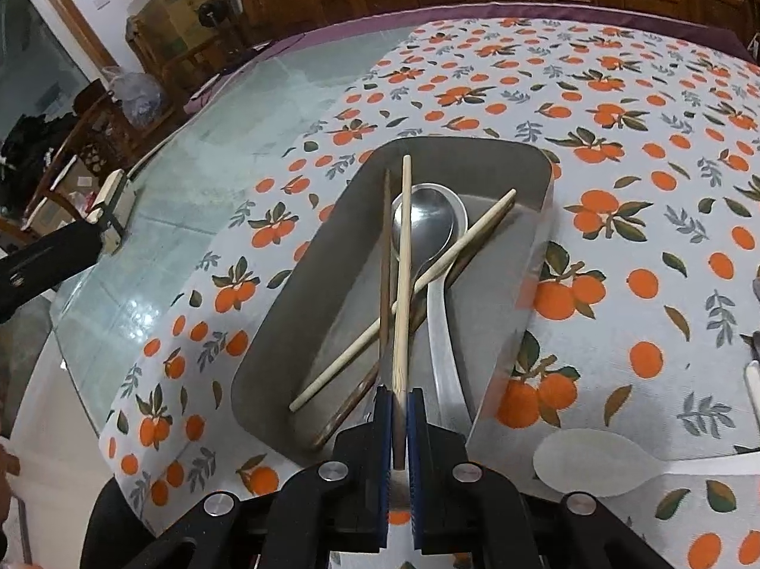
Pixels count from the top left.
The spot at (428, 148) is 48 mm above the work surface.
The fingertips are 65 mm off the work surface.
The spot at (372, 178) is 43 mm above the work surface.
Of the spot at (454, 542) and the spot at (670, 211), the spot at (454, 542) is higher.
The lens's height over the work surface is 188 mm.
